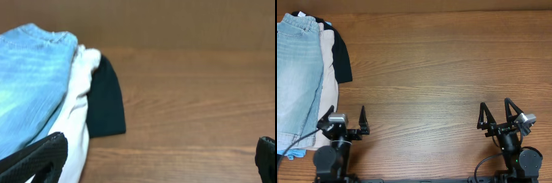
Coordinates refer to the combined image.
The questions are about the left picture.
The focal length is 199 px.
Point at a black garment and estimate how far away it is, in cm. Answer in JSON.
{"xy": [106, 100], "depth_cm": 38.5}
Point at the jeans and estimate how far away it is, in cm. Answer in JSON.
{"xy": [10, 91], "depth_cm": 33.6}
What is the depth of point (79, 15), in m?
0.56
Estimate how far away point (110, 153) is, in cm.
30.4
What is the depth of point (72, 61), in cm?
43.3
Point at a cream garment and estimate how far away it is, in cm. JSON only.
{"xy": [76, 115], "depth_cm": 31.6}
